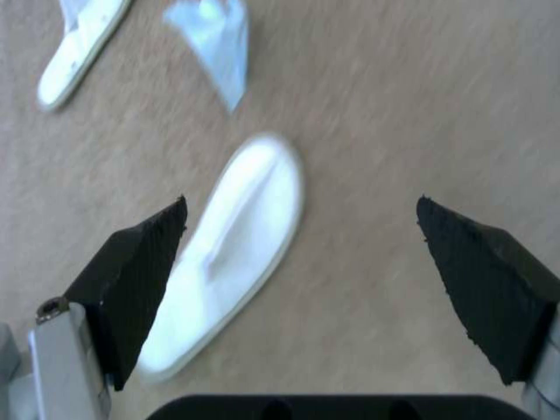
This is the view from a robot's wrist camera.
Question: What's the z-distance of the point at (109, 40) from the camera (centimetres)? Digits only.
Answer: 45.1

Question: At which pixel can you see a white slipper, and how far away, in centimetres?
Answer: (233, 244), 30.1 centimeters

